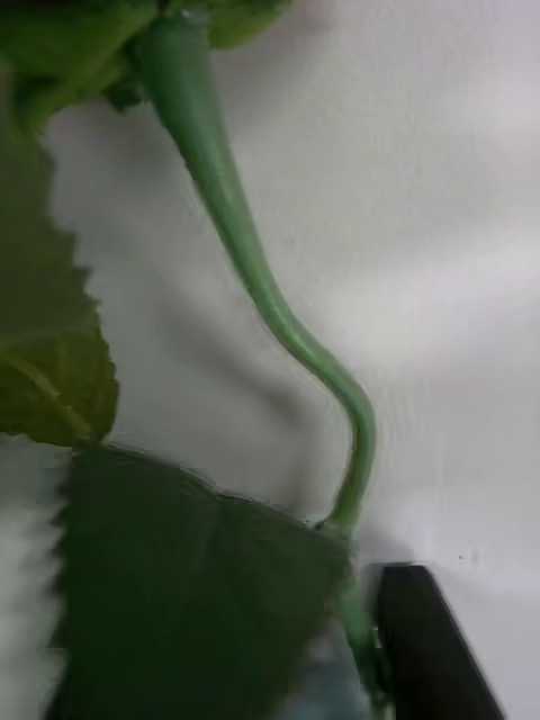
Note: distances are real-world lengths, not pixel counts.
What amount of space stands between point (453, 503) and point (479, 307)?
0.039 m

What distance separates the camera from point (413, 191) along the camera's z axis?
0.075 m

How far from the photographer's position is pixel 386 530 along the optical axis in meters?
0.092

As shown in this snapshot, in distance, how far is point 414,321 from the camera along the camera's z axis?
80 mm

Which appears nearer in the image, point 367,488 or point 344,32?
point 344,32

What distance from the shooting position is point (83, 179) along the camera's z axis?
76 mm

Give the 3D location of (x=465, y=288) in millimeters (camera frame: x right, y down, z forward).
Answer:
(36, -13, 79)

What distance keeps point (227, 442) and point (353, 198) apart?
50 mm

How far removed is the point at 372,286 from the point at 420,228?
0.041 feet

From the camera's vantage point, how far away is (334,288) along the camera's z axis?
0.080 m

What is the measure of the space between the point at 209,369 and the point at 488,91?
0.219ft

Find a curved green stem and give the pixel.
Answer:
(259,281)

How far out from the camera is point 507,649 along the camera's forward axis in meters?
0.097

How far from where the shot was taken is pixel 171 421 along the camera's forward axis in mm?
85

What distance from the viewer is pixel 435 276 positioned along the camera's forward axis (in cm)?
7.8

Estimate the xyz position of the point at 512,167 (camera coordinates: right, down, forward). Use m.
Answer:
(0.042, -0.033, 0.074)
